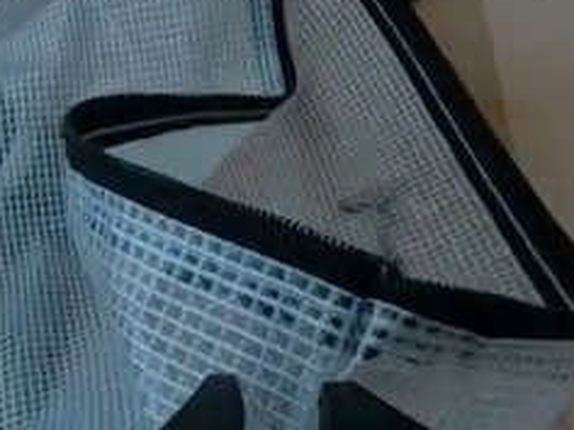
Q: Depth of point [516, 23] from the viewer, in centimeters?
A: 29.0 centimeters
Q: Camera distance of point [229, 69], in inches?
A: 11.1 inches
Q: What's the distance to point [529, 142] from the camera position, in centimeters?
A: 26.5 centimeters
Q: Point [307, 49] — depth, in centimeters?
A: 28.4 centimeters
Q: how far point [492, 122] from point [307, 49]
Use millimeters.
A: 67 millimeters
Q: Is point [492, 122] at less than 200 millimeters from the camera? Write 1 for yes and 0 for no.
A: 0
